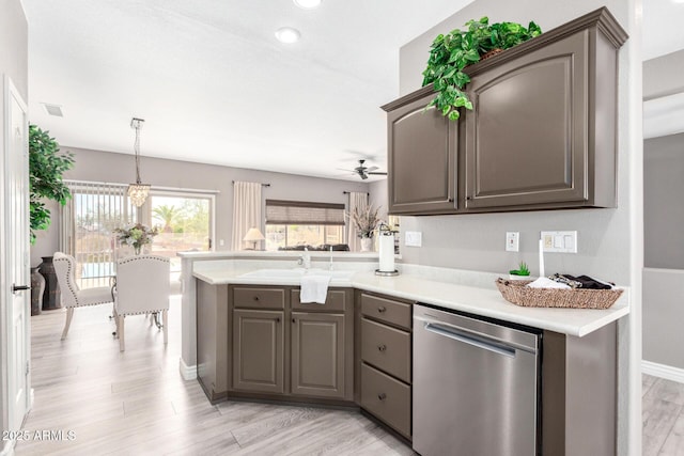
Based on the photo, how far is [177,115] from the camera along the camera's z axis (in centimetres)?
416

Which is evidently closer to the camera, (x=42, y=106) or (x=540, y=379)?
(x=540, y=379)

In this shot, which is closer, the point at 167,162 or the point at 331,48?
the point at 331,48

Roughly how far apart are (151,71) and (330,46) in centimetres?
162

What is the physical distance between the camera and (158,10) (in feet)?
7.32

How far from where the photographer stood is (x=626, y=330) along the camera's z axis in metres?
1.60

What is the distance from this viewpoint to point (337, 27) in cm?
241

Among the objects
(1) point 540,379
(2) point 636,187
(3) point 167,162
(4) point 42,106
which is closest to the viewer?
(1) point 540,379

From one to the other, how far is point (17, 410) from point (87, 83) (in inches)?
110

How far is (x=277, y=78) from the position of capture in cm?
319

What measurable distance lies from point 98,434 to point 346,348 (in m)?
1.60

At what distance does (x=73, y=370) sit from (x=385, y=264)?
2.92 metres

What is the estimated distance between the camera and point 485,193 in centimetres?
184

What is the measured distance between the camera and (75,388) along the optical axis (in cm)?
273

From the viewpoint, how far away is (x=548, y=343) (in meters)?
1.34

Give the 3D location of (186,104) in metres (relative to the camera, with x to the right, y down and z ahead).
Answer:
(-1.70, -1.36, 3.79)

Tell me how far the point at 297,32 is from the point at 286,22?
0.38 feet

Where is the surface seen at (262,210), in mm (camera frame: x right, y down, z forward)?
(-1799, -386, 7824)

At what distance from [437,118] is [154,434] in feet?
8.49

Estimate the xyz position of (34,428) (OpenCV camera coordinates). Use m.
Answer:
(-1.93, 1.26, 2.18)

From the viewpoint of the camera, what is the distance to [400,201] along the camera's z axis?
238 cm

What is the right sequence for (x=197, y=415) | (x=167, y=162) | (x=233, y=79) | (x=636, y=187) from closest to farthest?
(x=636, y=187) → (x=197, y=415) → (x=233, y=79) → (x=167, y=162)
